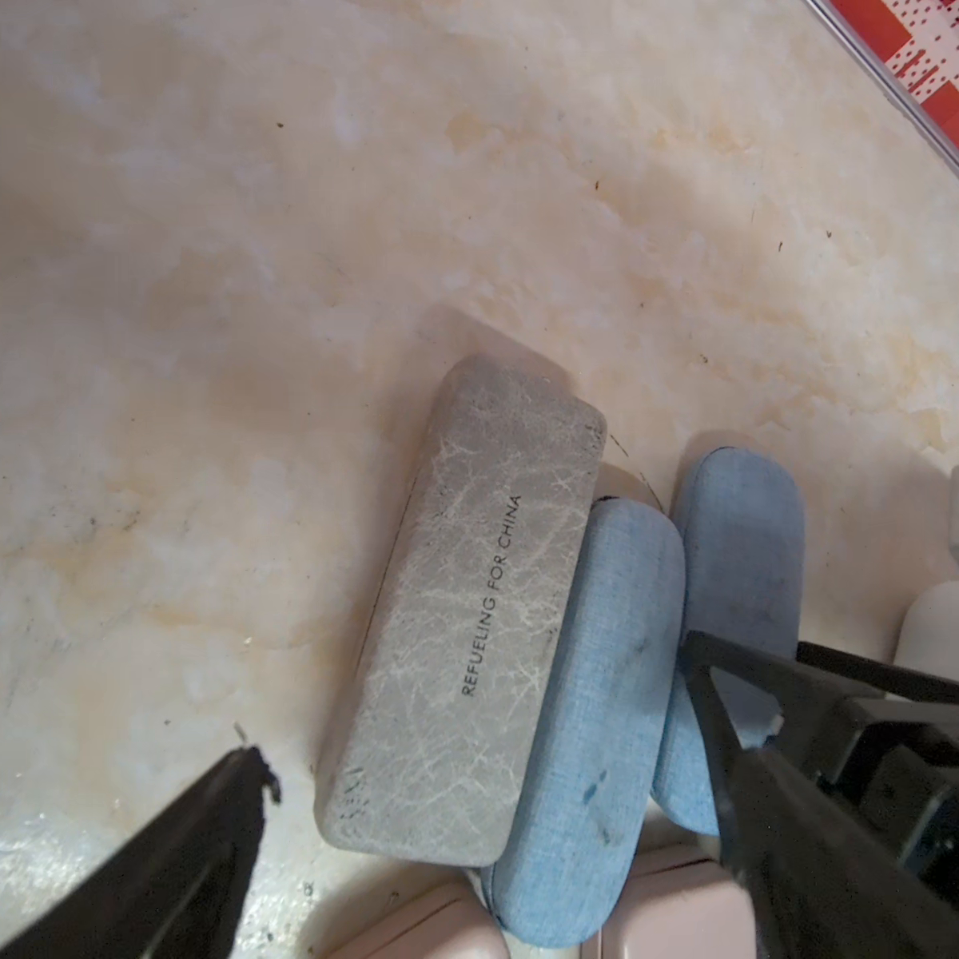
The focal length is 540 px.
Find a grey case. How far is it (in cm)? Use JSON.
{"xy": [426, 750], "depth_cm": 17.3}
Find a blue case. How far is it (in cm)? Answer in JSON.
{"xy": [554, 881], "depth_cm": 18.9}
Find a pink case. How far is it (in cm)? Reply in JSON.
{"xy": [682, 910], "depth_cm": 21.3}
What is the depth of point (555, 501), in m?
0.201
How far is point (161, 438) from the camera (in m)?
0.179
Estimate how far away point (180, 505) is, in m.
0.180
